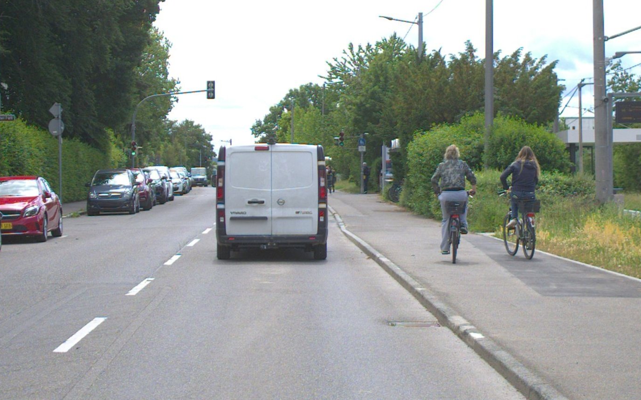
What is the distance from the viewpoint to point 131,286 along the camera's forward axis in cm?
2104

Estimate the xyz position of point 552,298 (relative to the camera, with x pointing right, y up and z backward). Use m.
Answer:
(2.70, -1.14, -18.66)

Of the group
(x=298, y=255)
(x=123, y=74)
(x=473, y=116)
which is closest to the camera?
(x=298, y=255)

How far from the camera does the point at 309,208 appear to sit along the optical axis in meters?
25.4

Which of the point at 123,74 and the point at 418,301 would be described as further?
the point at 123,74

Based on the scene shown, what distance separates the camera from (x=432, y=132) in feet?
187

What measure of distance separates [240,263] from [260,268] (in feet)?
2.78

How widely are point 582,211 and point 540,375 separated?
86.0 ft

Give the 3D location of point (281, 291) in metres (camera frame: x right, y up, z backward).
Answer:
(-0.49, -1.16, -20.45)

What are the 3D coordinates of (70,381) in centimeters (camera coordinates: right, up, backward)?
(-183, -132, -1169)

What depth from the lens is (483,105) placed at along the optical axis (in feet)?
186

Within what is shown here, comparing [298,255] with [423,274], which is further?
[298,255]

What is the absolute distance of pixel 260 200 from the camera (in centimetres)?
2540

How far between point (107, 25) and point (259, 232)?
155ft

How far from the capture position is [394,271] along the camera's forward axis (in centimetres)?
2448

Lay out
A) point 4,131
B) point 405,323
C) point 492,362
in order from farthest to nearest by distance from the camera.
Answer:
point 4,131
point 405,323
point 492,362

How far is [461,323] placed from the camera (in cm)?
1563

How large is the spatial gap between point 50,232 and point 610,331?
68.9 feet

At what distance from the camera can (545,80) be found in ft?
190

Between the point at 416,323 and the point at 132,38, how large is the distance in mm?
54422

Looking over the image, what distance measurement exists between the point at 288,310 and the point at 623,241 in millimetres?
11028

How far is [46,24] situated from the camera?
217 feet

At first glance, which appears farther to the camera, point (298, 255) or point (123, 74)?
point (123, 74)
